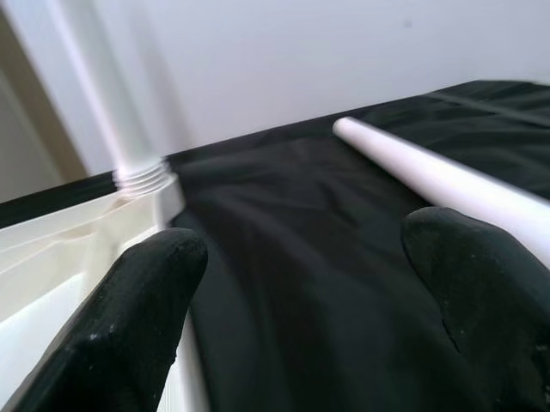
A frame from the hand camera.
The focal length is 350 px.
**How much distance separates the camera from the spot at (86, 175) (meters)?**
0.489 meters.

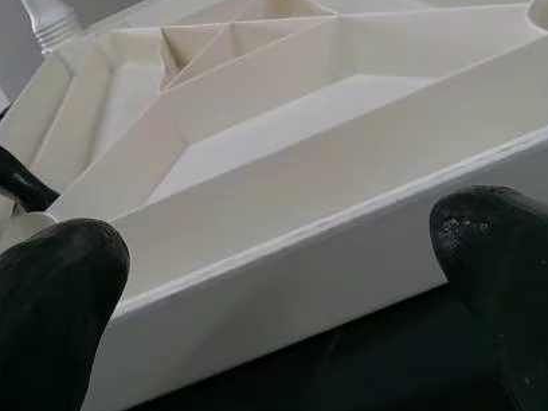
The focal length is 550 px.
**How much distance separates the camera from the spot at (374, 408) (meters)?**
0.137 meters.

